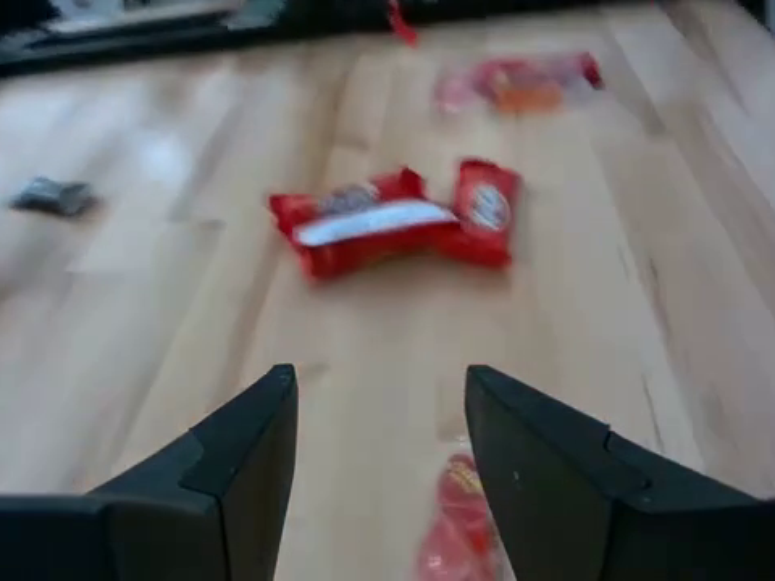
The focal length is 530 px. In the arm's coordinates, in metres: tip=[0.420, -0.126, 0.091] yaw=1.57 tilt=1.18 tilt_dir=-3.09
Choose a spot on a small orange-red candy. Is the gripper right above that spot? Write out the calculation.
Small orange-red candy: pixel (464, 517)
Spot straight below the gripper: (400, 557)
Gap right in the picture ~ 0.022 m
Gap up in the picture ~ 0.011 m
Picture right, in the arm's axes = (cos(yaw), sin(yaw)) = (cos(1.57), sin(1.57)) = (0.001, 1.000)
Picture up, in the arm's axes = (-sin(yaw), cos(yaw)) = (-1.000, 0.001)
Move = gap right * picture right + gap up * picture up = 0.022 * (0.001, 1.000) + 0.011 * (-1.000, 0.001) = (-0.011, 0.022) m
Target = tip + move = (0.420, -0.126) + (-0.011, 0.022) = (0.409, -0.104) m
Length of the move = sqrt((-0.011)**2 + 0.022**2) = 0.025 m
Lined up (within 0.02 m)? 0.025 >= 0.02, so no
